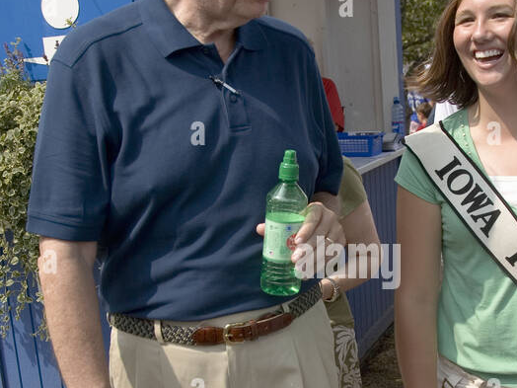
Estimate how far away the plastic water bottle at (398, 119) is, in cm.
823.4
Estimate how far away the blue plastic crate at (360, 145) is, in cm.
694.9
